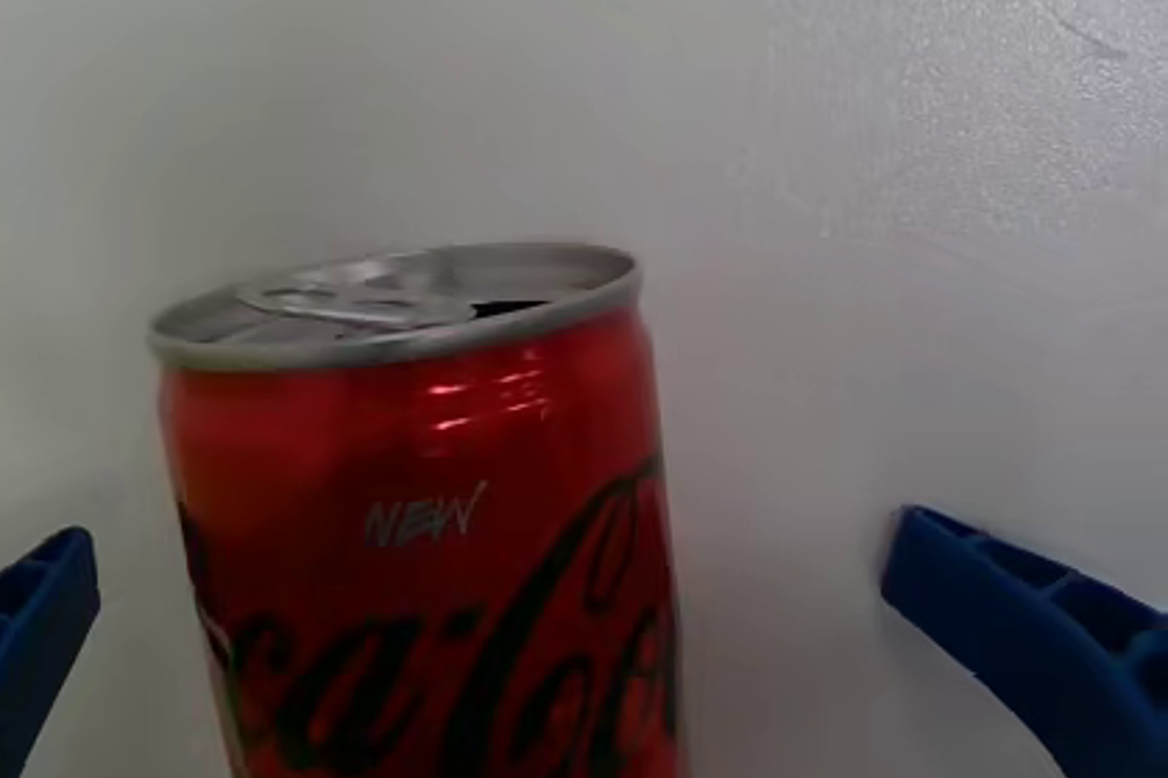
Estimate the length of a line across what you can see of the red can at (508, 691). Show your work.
Real size: about 4.4 cm
Edges: (227, 721), (676, 674)
Apparent size = sqrt((676 - 227)^2 + (721 - 674)^2) = 451 px
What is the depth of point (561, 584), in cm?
9.8
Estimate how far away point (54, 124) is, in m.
0.154
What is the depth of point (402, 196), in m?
0.145
